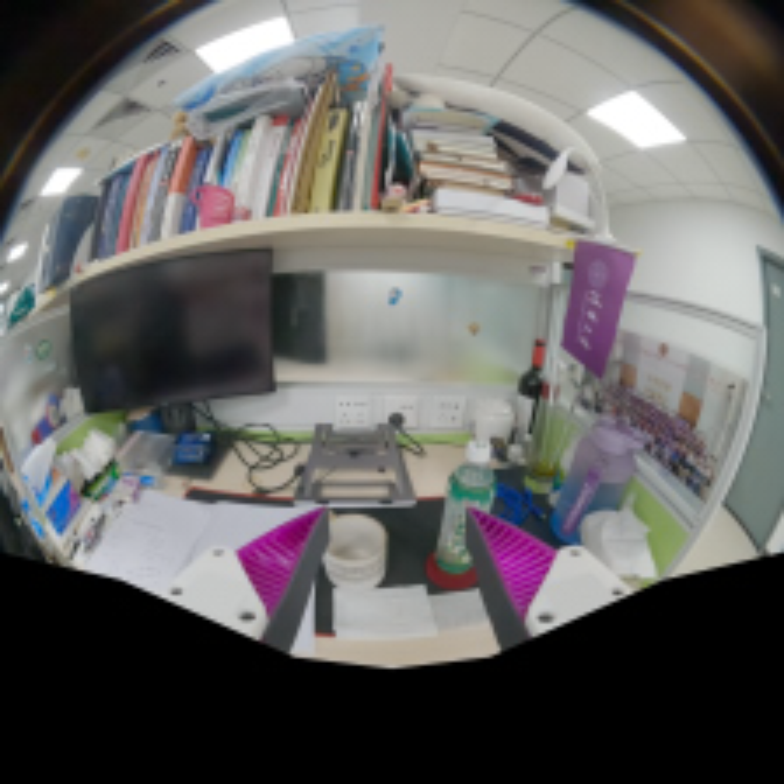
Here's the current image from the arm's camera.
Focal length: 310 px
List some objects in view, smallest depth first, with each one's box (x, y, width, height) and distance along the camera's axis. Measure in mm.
1. white paper sheet: [430, 588, 60, 46]; 327 mm
2. green plastic bottle: [427, 441, 67, 147]; 327 mm
3. white paper sheet: [332, 584, 106, 56]; 328 mm
4. book: [234, 116, 39, 104]; 342 mm
5. purple pennant flag: [560, 242, 74, 136]; 346 mm
6. pink cup: [189, 186, 45, 42]; 356 mm
7. book: [252, 116, 38, 104]; 357 mm
8. book: [308, 108, 38, 106]; 377 mm
9. book: [336, 102, 28, 108]; 422 mm
10. black monitor: [70, 248, 206, 165]; 530 mm
11. wine bottle: [518, 340, 28, 101]; 662 mm

